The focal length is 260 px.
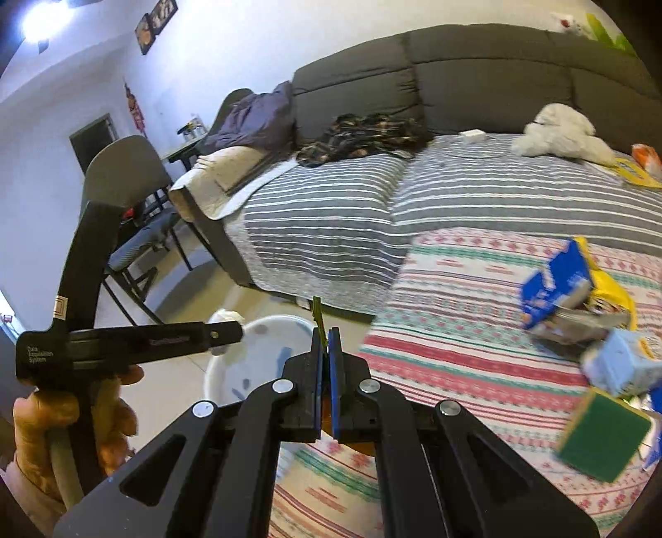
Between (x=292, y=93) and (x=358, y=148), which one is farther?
(x=292, y=93)

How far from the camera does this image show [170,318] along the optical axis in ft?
3.531

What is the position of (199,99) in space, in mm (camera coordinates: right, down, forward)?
(-946, -1307, 1405)

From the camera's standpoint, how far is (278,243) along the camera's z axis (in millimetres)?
646

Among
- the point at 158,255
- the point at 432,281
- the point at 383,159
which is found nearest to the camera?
the point at 432,281

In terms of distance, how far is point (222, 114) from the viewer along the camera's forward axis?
89.8 cm

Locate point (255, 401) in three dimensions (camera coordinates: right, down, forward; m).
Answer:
(-0.022, 0.039, 0.070)

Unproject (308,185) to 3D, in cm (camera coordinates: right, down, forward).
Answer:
(-4.0, -20.9, 57.5)

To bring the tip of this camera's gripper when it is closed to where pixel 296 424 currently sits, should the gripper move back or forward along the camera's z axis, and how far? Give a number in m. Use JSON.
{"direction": "back", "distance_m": 0.064}

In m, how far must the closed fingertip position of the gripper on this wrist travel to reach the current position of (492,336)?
0.195

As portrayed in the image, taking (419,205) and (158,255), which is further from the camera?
(158,255)

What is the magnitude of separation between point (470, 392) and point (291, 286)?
24.49 inches

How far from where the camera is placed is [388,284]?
0.522 metres

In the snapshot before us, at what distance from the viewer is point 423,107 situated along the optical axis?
26.88 inches

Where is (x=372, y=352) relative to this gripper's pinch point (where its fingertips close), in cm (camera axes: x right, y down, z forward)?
(5.0, 4.8, 13.5)

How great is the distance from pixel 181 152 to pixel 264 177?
1273 millimetres

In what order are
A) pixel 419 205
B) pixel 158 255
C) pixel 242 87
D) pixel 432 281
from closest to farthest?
1. pixel 432 281
2. pixel 419 205
3. pixel 242 87
4. pixel 158 255

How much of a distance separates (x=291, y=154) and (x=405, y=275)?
824 millimetres

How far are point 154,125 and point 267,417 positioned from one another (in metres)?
2.991

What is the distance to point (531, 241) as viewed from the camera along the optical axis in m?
0.274

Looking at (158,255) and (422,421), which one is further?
(158,255)

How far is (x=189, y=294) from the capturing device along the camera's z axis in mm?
1189

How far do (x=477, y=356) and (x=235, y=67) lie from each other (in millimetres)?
1762

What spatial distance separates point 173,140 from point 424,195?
240.7 centimetres

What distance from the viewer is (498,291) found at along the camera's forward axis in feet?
0.832

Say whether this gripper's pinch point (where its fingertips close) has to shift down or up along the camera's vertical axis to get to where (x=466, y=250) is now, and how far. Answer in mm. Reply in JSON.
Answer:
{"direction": "up", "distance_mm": 68}

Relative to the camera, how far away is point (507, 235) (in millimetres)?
301
